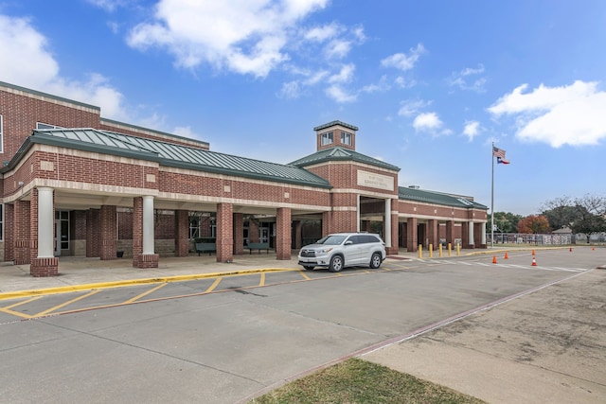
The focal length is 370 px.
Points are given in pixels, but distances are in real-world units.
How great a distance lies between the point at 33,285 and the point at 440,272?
15.9 m

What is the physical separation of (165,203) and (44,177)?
7642 millimetres

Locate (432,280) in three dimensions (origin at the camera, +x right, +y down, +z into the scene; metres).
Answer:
(4.94, 3.00, 14.01)

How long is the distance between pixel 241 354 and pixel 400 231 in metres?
43.4

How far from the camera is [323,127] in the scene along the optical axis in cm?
3134

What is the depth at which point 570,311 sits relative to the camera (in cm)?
880

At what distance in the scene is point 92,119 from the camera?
25.1 meters

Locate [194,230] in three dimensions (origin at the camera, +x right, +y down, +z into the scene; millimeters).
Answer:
(-9042, 2369, 30562)

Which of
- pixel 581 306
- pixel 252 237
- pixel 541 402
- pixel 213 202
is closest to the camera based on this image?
pixel 541 402

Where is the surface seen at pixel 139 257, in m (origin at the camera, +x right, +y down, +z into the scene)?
(-7.16, 2.45, 16.06)

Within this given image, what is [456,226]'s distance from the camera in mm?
46344

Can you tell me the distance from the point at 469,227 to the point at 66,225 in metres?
40.4

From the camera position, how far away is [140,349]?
5.60 meters

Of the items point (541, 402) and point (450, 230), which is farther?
point (450, 230)

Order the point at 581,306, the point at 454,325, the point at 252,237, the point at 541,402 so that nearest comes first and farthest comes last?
the point at 541,402 → the point at 454,325 → the point at 581,306 → the point at 252,237

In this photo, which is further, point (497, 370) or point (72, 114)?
point (72, 114)

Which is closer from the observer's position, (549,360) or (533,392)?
(533,392)

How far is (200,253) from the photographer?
2681cm

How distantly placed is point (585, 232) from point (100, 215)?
244 feet

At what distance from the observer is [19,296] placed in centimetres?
1006

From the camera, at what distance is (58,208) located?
23172mm

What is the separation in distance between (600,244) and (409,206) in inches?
2084

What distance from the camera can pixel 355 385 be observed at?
13.7ft
